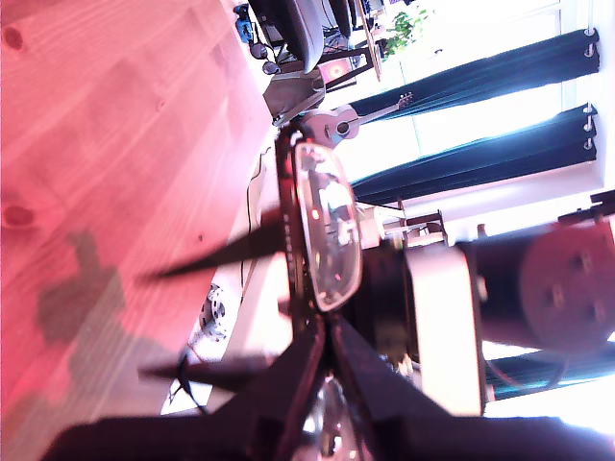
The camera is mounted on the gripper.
Camera distance of point <480, 89>? Measure in cm. No need to be exact. Format: JSON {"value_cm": 366}
Between point <26, 183> and point <480, 89>, how far is it? Measure in cm. No need to be exact. Format: JSON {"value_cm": 395}
depth of point <372, 143>
Measure in cm. No need to be exact. Format: JSON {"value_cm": 401}
Which sits closer to the camera, point <223, 290> or point <242, 242>, in this frame? Format: JSON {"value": "point <242, 242>"}
So how far away from us is point <277, 336> in this picture? Measure in cm. No need to be exact. Format: JSON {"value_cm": 46}
How far is point <576, 111> from where the picture was taken? Measure in cm. No need to be exact. Format: JSON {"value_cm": 379}
Does the gap between the lens and point <26, 183> exceed 50 centimeters? Format: JSON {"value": false}
